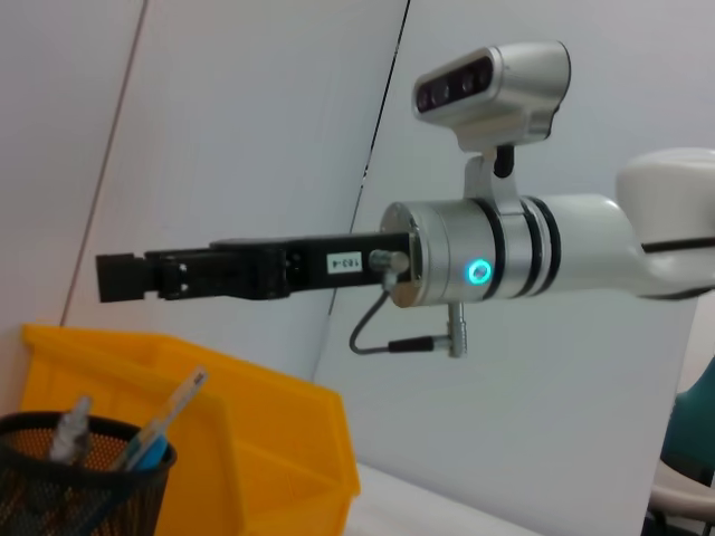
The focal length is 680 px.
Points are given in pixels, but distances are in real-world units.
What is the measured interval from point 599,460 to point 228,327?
403 mm

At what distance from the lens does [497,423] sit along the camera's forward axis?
2.472 ft

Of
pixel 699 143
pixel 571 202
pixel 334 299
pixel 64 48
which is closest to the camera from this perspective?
pixel 571 202

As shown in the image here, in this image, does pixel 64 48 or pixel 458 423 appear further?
pixel 458 423

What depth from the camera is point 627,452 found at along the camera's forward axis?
697mm

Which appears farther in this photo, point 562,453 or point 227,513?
point 562,453

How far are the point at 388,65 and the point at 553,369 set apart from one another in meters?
0.408

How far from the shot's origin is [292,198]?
2.371 feet

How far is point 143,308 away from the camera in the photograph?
570mm

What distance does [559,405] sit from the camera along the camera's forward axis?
0.729 metres

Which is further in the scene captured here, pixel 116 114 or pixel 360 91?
pixel 360 91

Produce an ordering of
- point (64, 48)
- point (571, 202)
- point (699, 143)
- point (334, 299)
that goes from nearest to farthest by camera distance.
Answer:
point (571, 202) → point (64, 48) → point (699, 143) → point (334, 299)

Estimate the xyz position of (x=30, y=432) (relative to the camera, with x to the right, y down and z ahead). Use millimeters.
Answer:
(-154, 78, 331)

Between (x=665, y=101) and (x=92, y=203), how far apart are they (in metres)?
0.571

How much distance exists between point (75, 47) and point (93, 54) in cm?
1.4

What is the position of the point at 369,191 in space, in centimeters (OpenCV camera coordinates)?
(2.4, -9.9, 84.5)

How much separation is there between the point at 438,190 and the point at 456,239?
1.596 feet

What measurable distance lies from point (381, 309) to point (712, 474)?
43.31 inches

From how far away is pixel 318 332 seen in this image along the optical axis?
2.771ft

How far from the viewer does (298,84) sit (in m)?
0.681

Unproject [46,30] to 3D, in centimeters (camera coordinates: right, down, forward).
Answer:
(-19.2, -15.3, 43.6)

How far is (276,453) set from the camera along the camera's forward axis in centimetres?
51.0

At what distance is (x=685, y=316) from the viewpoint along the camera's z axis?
0.692m
